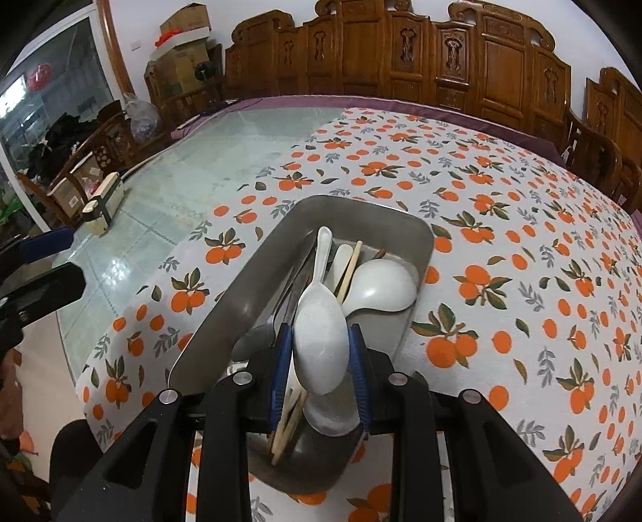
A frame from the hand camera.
Input: What's the range from the camera to the larger white spoon at (383, 287)?
A. 45.4 cm
B. 70.4 cm
C. 18.9 cm
D. 29.3 cm
Output: C
Input: Say the depth of the metal tray at (249, 289).
A. 18.8 cm
B. 9.7 cm
Output: A
Input: depth from camera for the surface at (148, 338)
A. 21.0 cm
B. 6.9 cm
C. 3.9 cm
D. 12.0 cm
Output: A
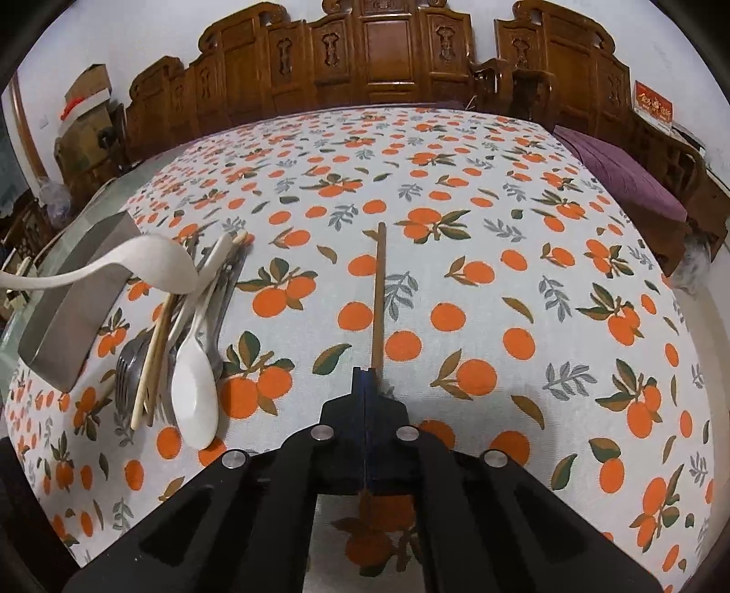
Input: What's the range from the camera to the brown chopstick at (379, 292)?
A. 17.6 cm
B. 38.8 cm
C. 11.8 cm
D. 26.1 cm
Output: A
Input: Say the depth of the surface at (591, 391).
A. 20.9 cm
B. 11.6 cm
Output: B
Input: depth from camera for the surface at (513, 446)
A. 4.2 cm
B. 17.5 cm
C. 10.9 cm
D. 6.8 cm
Output: C
